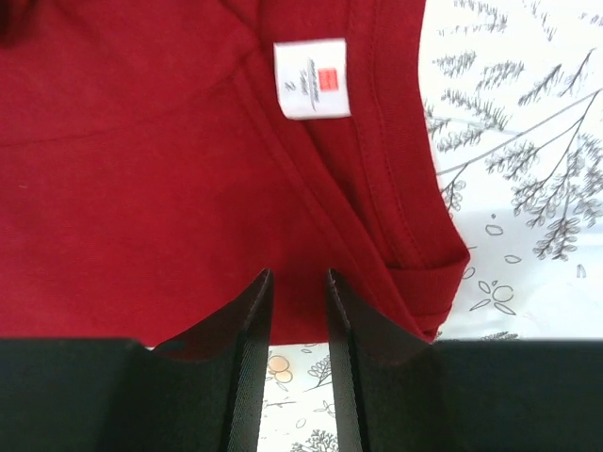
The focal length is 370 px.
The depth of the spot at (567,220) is 5.7 inches.
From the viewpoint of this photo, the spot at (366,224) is 6.0 inches away.
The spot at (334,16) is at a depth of 4.9 inches.
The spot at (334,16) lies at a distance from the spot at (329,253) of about 3.5 inches.
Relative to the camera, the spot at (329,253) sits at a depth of 6.2 inches.
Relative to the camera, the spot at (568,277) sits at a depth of 5.9 inches.
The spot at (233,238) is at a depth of 6.4 inches.
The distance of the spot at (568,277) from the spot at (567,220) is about 1.0 inches.
